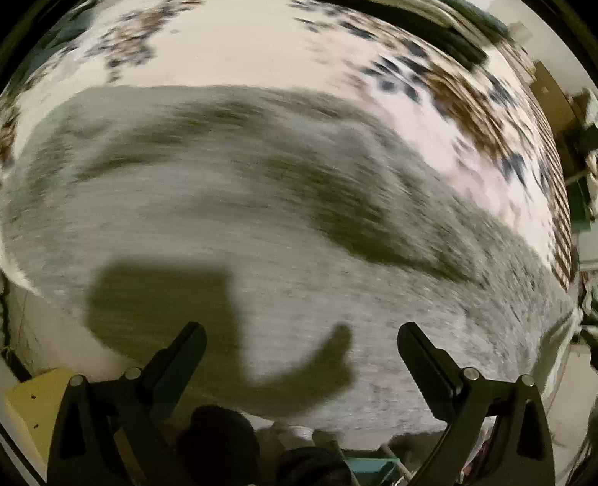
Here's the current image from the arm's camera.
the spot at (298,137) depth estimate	5.8 inches
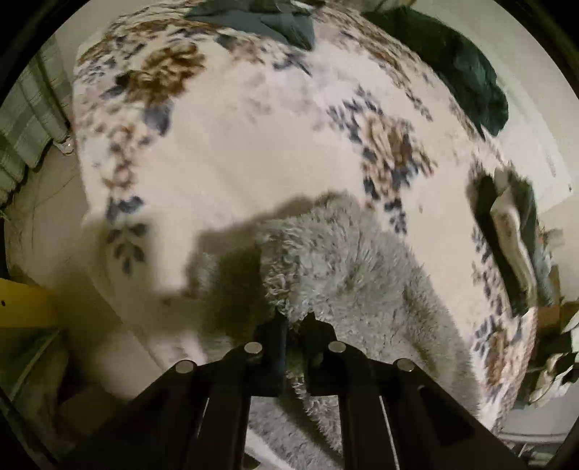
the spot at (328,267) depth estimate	6.4 inches
